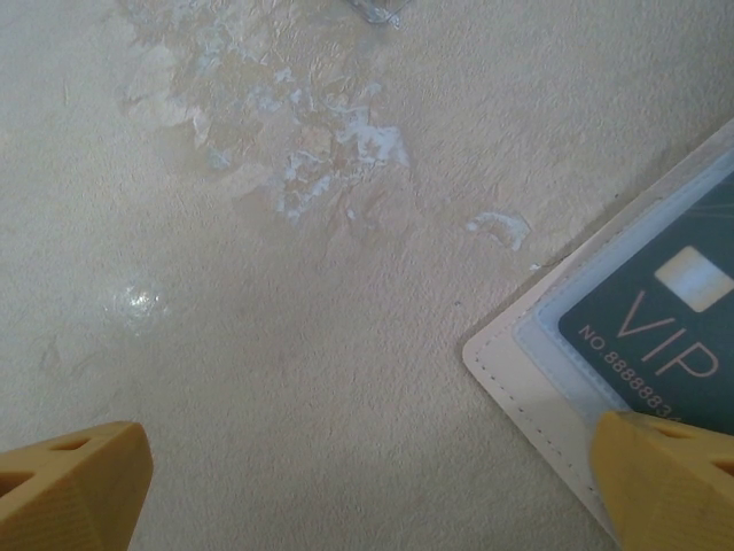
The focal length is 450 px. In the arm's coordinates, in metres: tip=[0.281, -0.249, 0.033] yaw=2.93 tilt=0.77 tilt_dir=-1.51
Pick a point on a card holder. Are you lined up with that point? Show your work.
Card holder: at (516, 367)
Spot straight below the gripper: (384, 430)
Error right in the picture: about 0.033 m
Error up in the picture: about 0.014 m
Picture right, in the arm's axes = (cos(yaw), sin(yaw)) = (cos(2.93), sin(2.93)) = (-0.978, 0.210)
Picture up, in the arm's axes = (-sin(yaw), cos(yaw)) = (-0.210, -0.978)
Move = error right * picture right + error up * picture up = 0.033 * (-0.978, 0.210) + 0.014 * (-0.210, -0.978) = (-0.035, -0.007) m
Target = tip + move = (0.281, -0.249) + (-0.035, -0.007) = (0.246, -0.256) m
Length of the move = sqrt((-0.035)^2 + (-0.007)^2) = 0.036 m
Lined up (within 0.02 m)? 0.036 >= 0.02, so no
